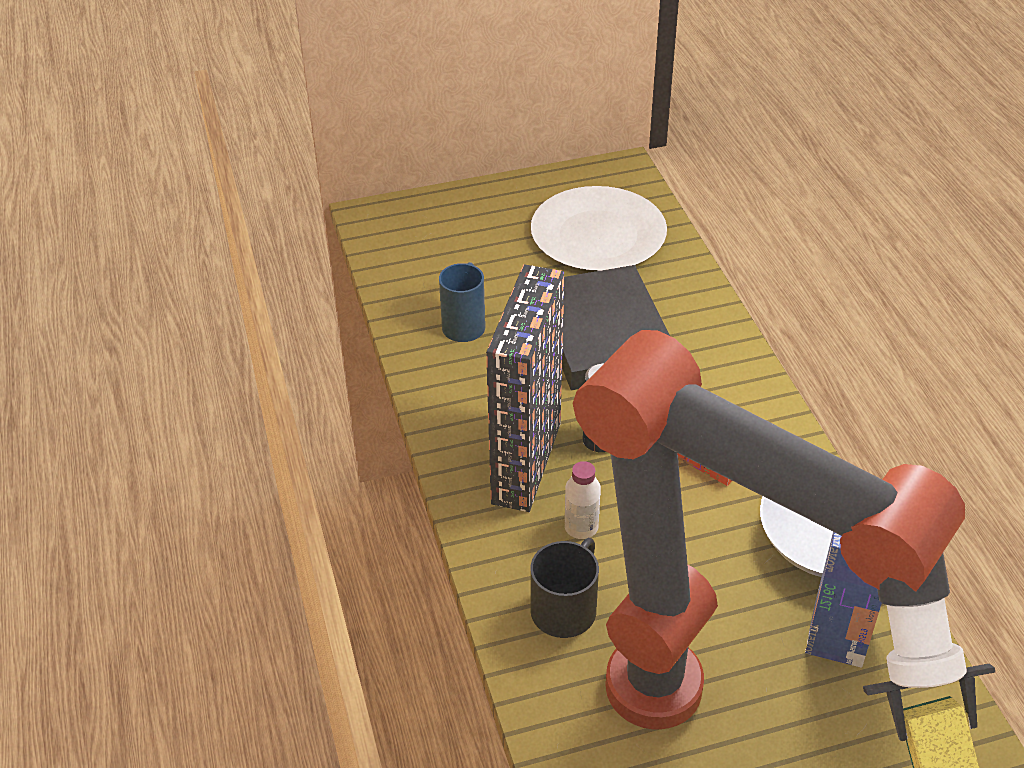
[request] Please tell me the depth of the bottle near column 582, row 501 as seen from the camera. I need it in m. Reply in plain English.
[reply] Roughly 1.77 m from the viewpoint.
[request] I want to know how far the spot at pixel column 923, row 604 is from the camera. I need it in m. Reply in plain English.
[reply] 1.33 m or so.
[request] Guess how far the mug near column 564, row 577 is from the lens. I need it in m. Reply in plain English.
[reply] About 1.76 m.
[request] Is the spot at pixel column 594, row 575 in front of the plate near column 598, row 228, as seen from the camera?
[reply] Yes
[request] Say whether the spot at pixel column 576, row 198 is located less than 1 m from the camera that shot this.
[reply] No
[request] Estimate depth: the spot at pixel column 566, row 233. I need it in m. Reply in plain English.
[reply] Estimated at 2.29 m.
[request] I need to know which is nearer the camera, the spot at pixel column 192, row 310 or the spot at pixel column 553, row 138. Reply in plain English.
[reply] The spot at pixel column 553, row 138, it seems.
